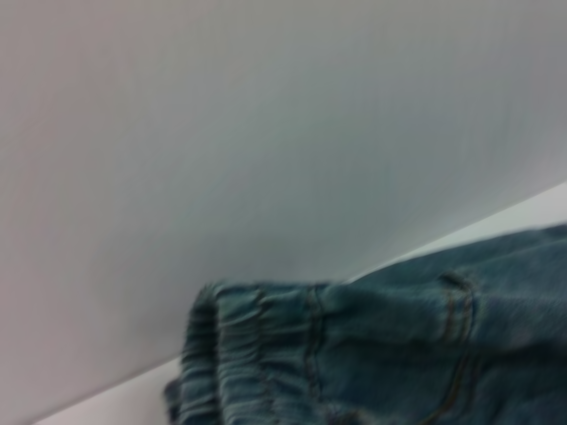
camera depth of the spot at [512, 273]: 275 millimetres
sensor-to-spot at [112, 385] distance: 300 millimetres
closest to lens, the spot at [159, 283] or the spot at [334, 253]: the spot at [159, 283]
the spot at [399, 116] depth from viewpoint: 284 millimetres
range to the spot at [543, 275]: 274 millimetres
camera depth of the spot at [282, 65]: 234 millimetres
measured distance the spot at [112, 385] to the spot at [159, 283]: 73 millimetres
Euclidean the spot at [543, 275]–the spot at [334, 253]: 111 millimetres
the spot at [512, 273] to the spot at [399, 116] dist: 99 millimetres
